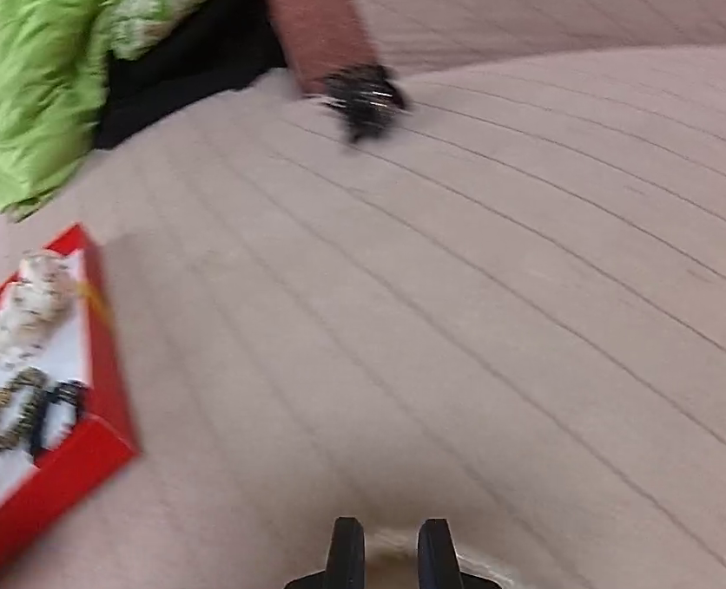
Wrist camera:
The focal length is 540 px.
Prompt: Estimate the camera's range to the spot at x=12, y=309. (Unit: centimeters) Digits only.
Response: 29.3

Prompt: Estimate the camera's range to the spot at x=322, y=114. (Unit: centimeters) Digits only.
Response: 44.2

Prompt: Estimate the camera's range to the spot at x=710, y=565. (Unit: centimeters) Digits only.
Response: 11.8

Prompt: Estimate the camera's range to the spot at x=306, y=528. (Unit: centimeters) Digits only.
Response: 17.5

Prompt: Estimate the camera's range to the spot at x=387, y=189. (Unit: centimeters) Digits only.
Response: 30.9

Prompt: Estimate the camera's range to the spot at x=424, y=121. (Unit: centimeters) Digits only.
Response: 36.2

